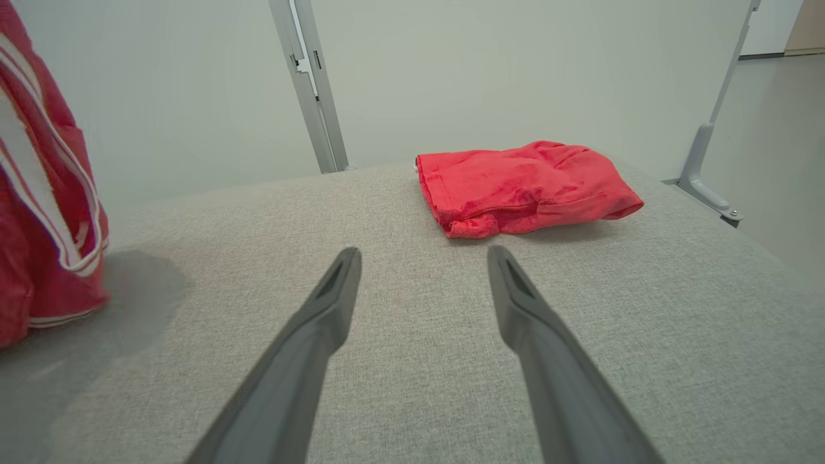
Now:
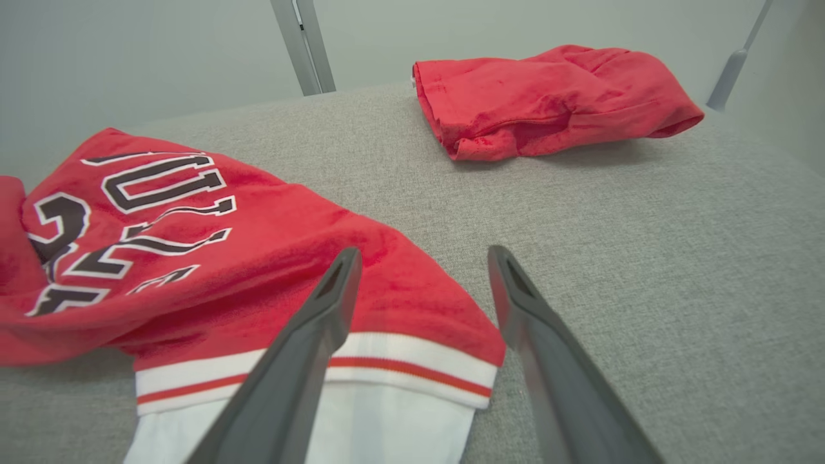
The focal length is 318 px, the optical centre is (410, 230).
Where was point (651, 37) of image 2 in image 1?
[623, 117]
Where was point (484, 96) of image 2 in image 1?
[471, 186]
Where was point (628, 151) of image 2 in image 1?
[589, 229]
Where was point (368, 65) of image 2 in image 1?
[377, 143]
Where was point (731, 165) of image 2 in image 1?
[675, 239]
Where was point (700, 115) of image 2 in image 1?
[640, 202]
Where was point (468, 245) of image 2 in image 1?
[459, 307]
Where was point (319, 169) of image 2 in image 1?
[340, 243]
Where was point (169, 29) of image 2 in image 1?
[208, 113]
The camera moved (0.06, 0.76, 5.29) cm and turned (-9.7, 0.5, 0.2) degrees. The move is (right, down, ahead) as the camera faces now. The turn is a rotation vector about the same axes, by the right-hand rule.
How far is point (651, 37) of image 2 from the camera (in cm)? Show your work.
Same point in image 1: (623, 117)
Lens distortion: too large to triangulate
Estimated depth ~ 59.6 cm
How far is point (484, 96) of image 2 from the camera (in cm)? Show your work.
Same point in image 1: (471, 186)
Lens distortion: small
Corrected for the turn = (471, 186) rotated by (9.7, -0.5, -0.2) degrees = (470, 129)
Shift in y = 129 - 96 = 33 px
Pixels from centre = 129 - 230 = -101 px
Depth = (focal length * move down - pixels from centre * move ahead) / shift = (318 * 0.76 - (-101) * 5.29) / 33 = (241.68 - (-534.29)) / 33 = 775.97 / 33 = 23.5 cm
